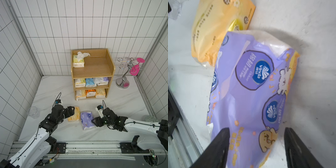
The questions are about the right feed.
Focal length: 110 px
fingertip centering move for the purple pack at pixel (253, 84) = Left 0.6 centimeters, then up 2.7 centimeters
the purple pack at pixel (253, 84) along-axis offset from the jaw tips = 3.5 centimeters
